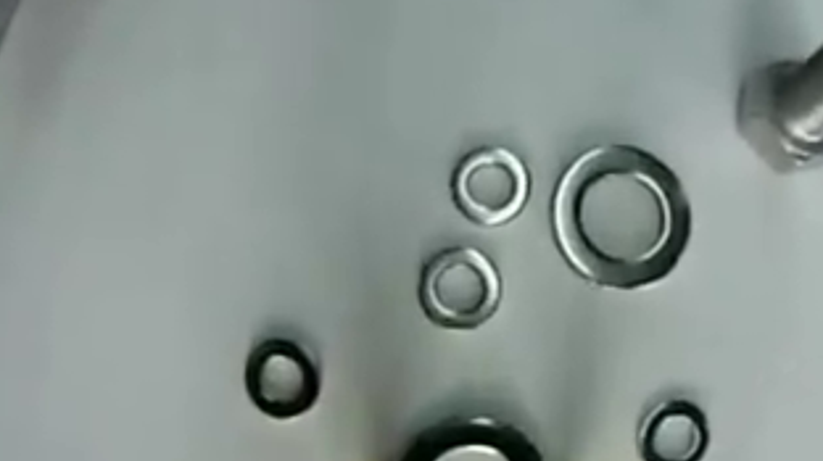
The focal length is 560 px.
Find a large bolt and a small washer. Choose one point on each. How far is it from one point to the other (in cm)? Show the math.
Large bolt: pixel (797, 106), depth ≈ 11.4 cm
Small washer: pixel (486, 159), depth ≈ 13.3 cm
Offset in the image plane ≈ 7.7 cm
Depth offset = 13.3 - 11.4 = 1.9 cm
Straight-line distance = √(offset in the image plane² + depth offset²) = √(7.7² + 1.9²) = 7.9 cm
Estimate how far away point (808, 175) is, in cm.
13.1
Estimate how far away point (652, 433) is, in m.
0.12
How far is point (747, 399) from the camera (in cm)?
12.1
